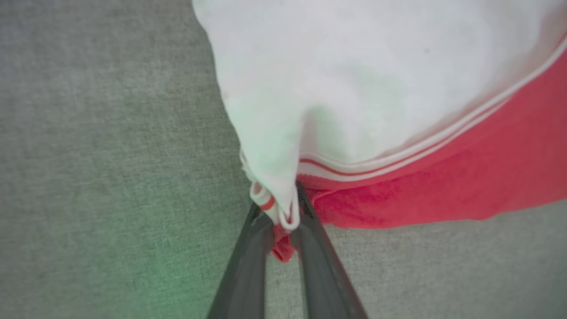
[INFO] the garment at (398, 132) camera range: 9.7cm.
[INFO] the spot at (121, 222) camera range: 9.0cm.
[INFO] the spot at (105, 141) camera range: 8.6cm.
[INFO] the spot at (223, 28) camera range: 8.2cm.
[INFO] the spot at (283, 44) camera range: 8.4cm.
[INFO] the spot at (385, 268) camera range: 11.3cm.
